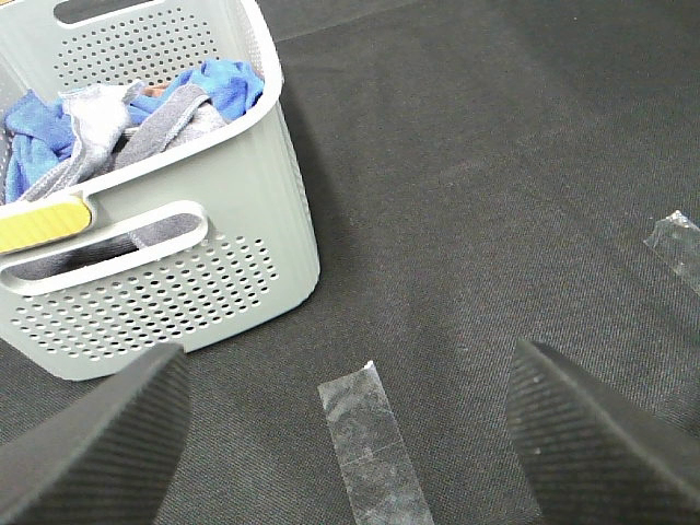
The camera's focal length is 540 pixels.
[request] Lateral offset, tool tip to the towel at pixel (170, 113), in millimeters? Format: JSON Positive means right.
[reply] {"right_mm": -126}
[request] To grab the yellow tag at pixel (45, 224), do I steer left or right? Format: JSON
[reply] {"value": "left"}
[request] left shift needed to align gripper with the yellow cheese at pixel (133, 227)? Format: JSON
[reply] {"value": null}
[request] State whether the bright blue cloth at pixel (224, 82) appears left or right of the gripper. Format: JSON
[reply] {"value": "left"}
